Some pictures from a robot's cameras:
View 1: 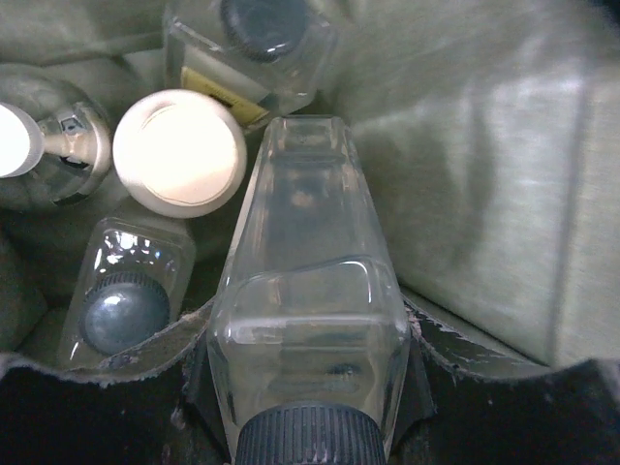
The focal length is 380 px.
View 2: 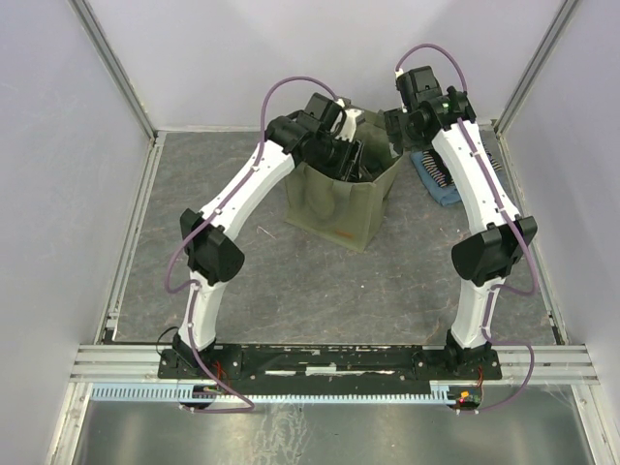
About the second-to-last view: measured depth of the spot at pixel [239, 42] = 15.2 centimeters.
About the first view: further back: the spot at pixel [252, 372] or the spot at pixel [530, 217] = The spot at pixel [530, 217].
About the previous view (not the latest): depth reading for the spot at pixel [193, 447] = 8.1 centimeters.
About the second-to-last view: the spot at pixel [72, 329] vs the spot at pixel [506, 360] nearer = The spot at pixel [506, 360].
